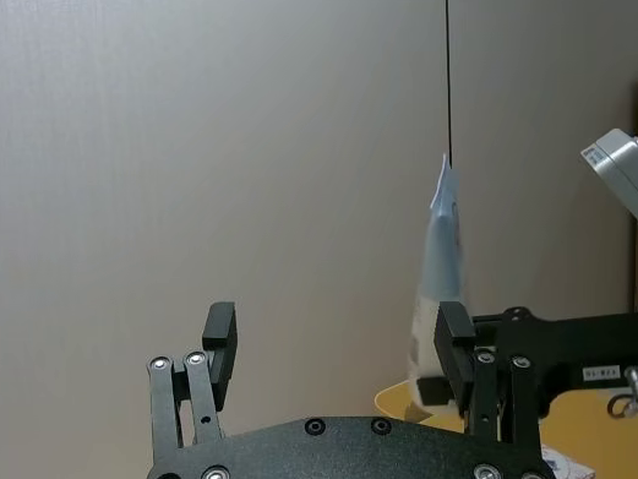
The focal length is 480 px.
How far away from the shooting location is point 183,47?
408 millimetres

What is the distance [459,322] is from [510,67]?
0.57 m

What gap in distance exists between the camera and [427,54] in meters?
0.56

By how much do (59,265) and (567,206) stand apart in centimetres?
69.0

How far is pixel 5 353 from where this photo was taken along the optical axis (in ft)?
1.19

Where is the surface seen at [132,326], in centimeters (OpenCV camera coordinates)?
(-15.8, 7.4, 41.1)

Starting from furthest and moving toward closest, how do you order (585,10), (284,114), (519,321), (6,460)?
(585,10), (284,114), (6,460), (519,321)

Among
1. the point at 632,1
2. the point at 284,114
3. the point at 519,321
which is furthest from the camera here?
the point at 632,1

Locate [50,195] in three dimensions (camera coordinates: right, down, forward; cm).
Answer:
(-20.6, -3.4, 36.8)

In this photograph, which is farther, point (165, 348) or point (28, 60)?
point (165, 348)

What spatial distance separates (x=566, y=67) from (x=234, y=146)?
1.756 feet

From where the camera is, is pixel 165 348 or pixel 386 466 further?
pixel 165 348

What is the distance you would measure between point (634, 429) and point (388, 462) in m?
0.52

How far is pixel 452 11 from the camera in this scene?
22.42 inches

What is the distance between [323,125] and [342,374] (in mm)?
271

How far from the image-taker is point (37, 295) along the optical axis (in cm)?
37.0

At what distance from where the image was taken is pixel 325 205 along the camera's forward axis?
50.3 cm

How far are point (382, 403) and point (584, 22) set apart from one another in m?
0.63

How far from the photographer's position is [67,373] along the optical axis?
388 mm

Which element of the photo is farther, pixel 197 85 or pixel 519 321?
pixel 197 85

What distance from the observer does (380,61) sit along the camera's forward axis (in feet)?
1.71

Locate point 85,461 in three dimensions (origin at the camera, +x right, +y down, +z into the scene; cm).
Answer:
(-19.5, 18.5, 40.3)

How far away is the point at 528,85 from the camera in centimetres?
65.7
